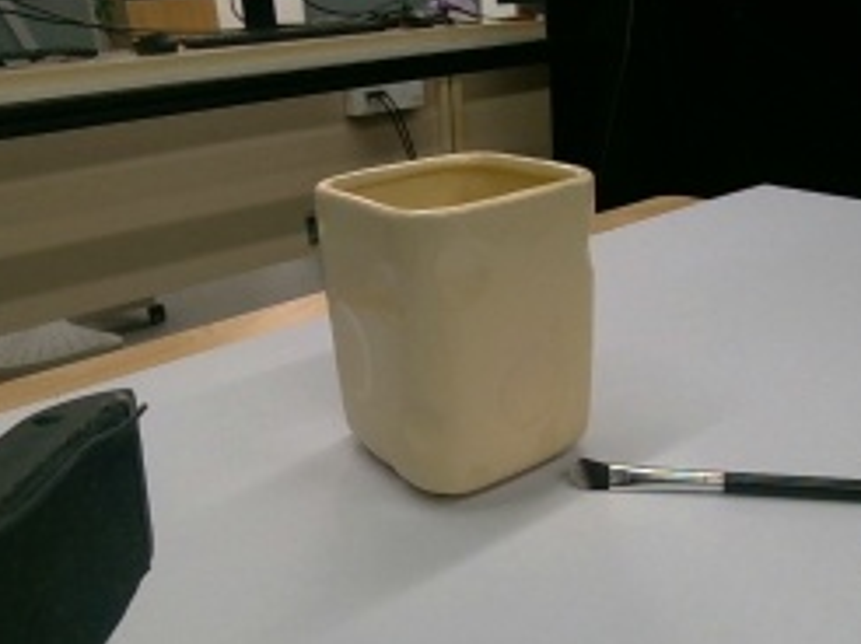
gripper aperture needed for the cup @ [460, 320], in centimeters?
9.7 cm
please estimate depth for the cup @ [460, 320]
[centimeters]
24.5 cm
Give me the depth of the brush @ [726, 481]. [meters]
0.273 m
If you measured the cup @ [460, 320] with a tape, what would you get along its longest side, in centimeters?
13.7 cm
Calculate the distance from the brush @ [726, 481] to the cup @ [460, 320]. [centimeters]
11.5 cm
